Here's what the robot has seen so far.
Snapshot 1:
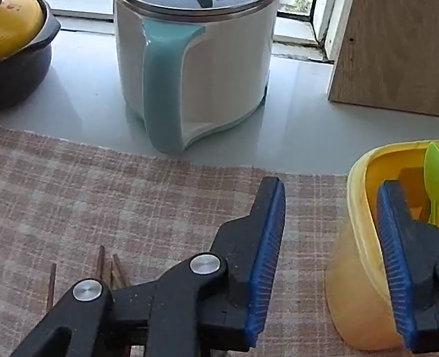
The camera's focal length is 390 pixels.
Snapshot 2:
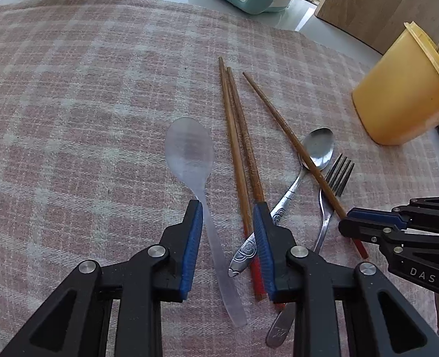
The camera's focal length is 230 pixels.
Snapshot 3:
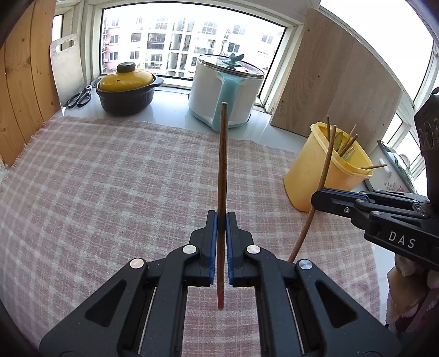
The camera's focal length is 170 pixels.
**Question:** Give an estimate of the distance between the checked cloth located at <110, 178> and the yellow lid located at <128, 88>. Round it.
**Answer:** 21 centimeters.

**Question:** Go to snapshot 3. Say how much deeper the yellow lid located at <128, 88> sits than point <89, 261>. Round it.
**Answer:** 15 centimeters.

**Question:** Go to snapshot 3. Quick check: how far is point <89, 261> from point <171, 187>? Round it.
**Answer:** 18 centimeters.

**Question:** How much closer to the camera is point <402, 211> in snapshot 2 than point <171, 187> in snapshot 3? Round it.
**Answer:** 11 centimeters.

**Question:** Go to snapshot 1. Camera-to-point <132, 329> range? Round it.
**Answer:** 8 centimeters.

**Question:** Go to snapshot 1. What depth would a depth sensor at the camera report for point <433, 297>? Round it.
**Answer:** 7 centimeters.

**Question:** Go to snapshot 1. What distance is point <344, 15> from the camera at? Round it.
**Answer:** 40 centimeters.

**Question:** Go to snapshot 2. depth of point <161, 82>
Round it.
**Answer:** 18 centimeters.

